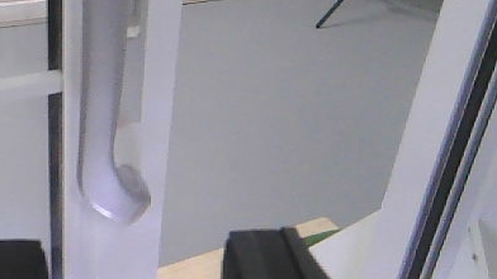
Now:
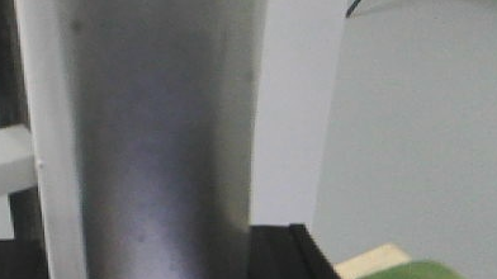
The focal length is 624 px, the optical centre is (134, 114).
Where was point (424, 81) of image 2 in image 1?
[378, 86]
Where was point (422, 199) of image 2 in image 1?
[362, 181]
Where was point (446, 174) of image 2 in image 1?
[386, 162]
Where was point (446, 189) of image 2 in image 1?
[384, 174]
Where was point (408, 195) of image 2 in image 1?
[351, 177]
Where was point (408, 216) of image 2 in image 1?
[348, 193]
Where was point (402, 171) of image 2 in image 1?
[348, 158]
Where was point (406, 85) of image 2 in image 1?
[362, 88]
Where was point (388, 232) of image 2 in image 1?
[329, 205]
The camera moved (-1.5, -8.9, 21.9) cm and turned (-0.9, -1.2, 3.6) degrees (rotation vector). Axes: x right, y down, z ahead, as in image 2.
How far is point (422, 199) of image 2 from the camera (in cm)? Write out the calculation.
Match in image 1: (362, 181)
Lens distortion: small
With the camera's turn undone = (362, 181) rotated by (0.9, 1.2, -3.6) degrees = (380, 157)
Disparity in x = 380 - 422 = -42 px
Pixels from centre = 380 - 134 = 246 px
Depth = (focal length · move right - pixels from centre · move ahead) / disparity = (624 · (-1.5) - 246 · 21.9) / (-42) = (-936 - 5387.4) / (-42) = -6323.4 / (-42) = 150.6 cm
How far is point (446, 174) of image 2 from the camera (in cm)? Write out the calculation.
Match in image 1: (386, 162)
Lens distortion: small
With the camera's turn undone = (386, 162) rotated by (0.9, 1.2, -3.6) degrees = (403, 136)
Disparity in x = 403 - 446 = -43 px
Pixels from centre = 403 - 134 = 269 px
Depth = (focal length · move right - pixels from centre · move ahead) / disparity = (624 · (-1.5) - 269 · 21.9) / (-43) = (-936 - 5891.1) / (-43) = -6827.1 / (-43) = 158.8 cm
